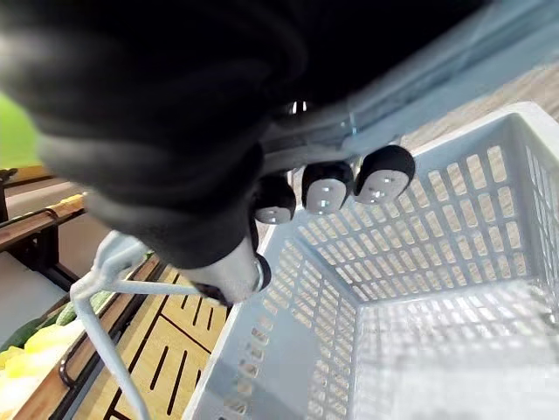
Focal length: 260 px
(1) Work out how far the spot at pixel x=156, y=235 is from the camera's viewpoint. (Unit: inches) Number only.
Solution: 2.5
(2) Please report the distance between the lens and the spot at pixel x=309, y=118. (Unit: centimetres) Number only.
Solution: 6.9
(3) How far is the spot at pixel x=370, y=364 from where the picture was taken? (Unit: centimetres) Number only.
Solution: 32.0
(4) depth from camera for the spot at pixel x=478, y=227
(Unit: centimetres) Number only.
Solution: 25.3
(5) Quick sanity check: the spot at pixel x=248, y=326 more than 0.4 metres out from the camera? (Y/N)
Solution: N
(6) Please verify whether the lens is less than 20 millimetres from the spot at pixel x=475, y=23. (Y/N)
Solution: N
